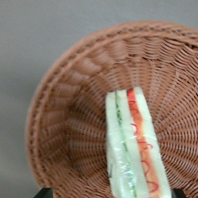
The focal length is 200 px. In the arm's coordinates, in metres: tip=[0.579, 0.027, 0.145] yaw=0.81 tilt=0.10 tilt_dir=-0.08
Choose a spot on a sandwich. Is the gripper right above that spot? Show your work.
Sandwich: at (135, 156)
Going straight down, the gripper lands at: (113, 166)
Offset right in the picture ≈ 0.022 m
Offset up in the picture ≈ 0.010 m
Picture right, in the arm's axes = (cos(yaw), sin(yaw)) = (cos(0.81), sin(0.81)) = (0.689, 0.724)
Picture up, in the arm's axes = (-sin(yaw), cos(yaw)) = (-0.724, 0.689)
Move = offset right * picture right + offset up * picture up = 0.022 * (0.689, 0.724) + 0.010 * (-0.724, 0.689) = (0.008, 0.023) m
New position = tip + move = (0.579, 0.027) + (0.008, 0.023) = (0.587, 0.050) m
Length of the move = sqrt(0.008^2 + 0.023^2) = 0.024 m
Lined up (within 0.02 m)? 0.024 >= 0.02, so no
